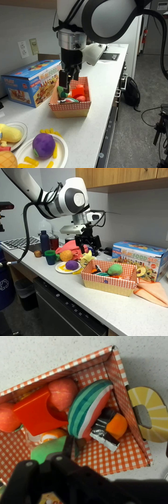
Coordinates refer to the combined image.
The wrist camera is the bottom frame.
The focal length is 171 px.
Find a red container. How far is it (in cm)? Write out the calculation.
Location: (36, 412)
Endpoints: (28, 396), (50, 430)
Apparent size = √((50 - 28)² + (430 - 396)²) = 40 px
Actual size ≈ 6.8 cm
Depth = focal length · actual size / apparent size = 171 · 6.8 / 40 = 29.1 cm
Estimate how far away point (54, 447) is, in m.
0.277
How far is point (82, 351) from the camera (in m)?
0.281
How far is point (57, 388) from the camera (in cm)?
25.9
